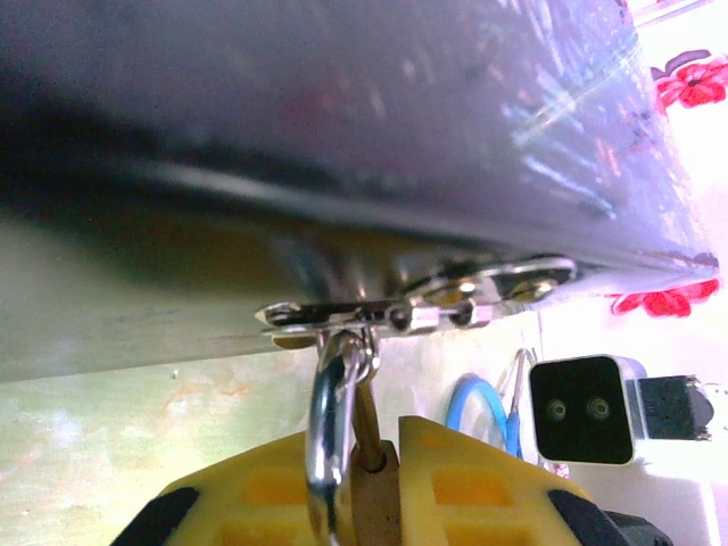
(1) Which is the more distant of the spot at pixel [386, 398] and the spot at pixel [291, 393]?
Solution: The spot at pixel [386, 398] sits farther back.
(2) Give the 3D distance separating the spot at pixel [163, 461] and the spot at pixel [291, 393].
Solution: Around 5.7 centimetres.
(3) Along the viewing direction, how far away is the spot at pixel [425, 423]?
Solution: Its depth is about 8.5 centimetres.
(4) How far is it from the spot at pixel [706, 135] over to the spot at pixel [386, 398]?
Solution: roughly 58.4 centimetres
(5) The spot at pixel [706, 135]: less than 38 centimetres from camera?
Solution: no
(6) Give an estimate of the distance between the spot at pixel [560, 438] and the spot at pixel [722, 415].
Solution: Roughly 5.9 centimetres in a straight line.
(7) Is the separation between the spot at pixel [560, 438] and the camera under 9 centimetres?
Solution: no
